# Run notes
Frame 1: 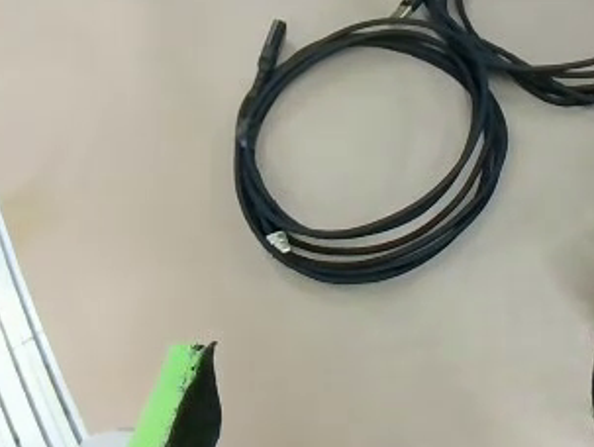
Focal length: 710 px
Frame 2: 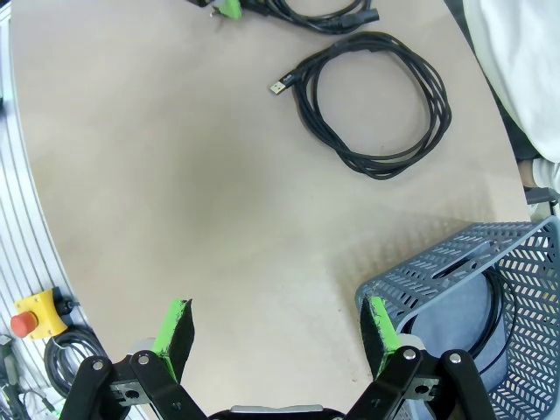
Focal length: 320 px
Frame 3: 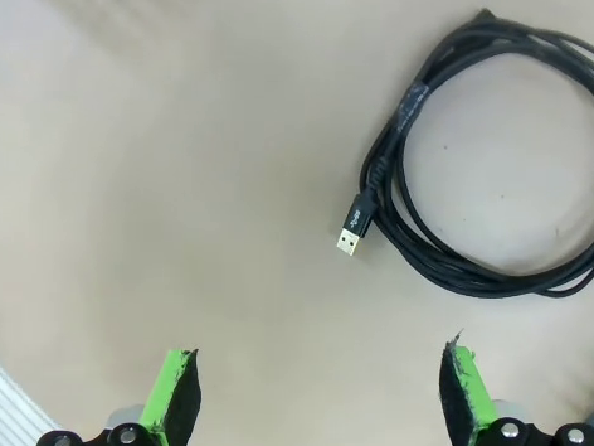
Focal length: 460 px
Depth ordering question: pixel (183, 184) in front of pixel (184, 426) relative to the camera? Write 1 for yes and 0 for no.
0
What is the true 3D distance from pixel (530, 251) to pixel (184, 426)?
232 millimeters.
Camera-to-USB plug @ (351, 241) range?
257 millimeters.
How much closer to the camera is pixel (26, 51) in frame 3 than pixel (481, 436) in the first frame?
66 millimeters.
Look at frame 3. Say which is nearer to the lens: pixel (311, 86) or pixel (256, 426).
Pixel (311, 86).
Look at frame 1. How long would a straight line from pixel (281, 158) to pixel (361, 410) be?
163 millimeters.
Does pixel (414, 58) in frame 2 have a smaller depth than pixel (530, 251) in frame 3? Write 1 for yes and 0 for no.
0
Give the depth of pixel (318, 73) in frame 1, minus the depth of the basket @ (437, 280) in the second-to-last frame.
210 millimeters.
